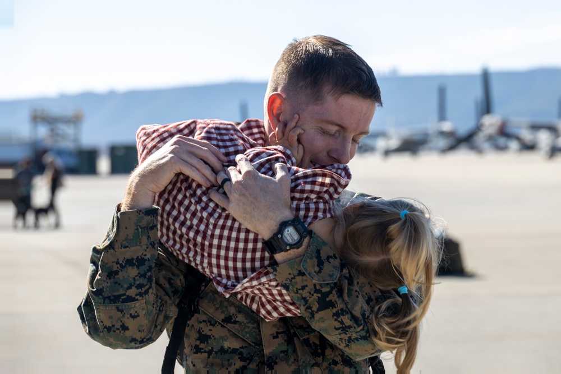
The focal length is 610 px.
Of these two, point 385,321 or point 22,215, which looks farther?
point 22,215

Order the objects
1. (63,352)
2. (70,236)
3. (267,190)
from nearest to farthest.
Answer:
(267,190)
(63,352)
(70,236)

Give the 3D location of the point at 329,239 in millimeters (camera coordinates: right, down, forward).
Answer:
(123, 134, 1554)

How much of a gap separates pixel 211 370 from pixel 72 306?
5907mm

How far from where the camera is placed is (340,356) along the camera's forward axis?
164 cm

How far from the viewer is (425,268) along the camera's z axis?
155 centimetres

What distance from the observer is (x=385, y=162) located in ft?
178

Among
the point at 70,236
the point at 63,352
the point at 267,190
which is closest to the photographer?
the point at 267,190

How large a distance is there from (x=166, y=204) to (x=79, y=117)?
78503 mm

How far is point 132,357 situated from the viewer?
5422mm

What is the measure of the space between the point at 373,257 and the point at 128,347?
0.67 metres

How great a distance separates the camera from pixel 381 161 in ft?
190

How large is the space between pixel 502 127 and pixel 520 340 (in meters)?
61.1

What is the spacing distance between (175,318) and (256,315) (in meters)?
0.22

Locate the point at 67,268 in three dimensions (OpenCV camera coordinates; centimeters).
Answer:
(-324, 125, 931)

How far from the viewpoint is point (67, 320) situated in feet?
21.3

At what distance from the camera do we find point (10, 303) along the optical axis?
7.14 meters

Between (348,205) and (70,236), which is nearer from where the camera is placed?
(348,205)

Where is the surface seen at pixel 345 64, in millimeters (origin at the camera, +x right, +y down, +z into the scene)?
(164, -311, 1548)

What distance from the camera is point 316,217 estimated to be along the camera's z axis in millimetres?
1488

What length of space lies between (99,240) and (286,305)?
10.9 metres

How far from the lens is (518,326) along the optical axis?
20.2 feet

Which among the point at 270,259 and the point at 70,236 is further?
the point at 70,236
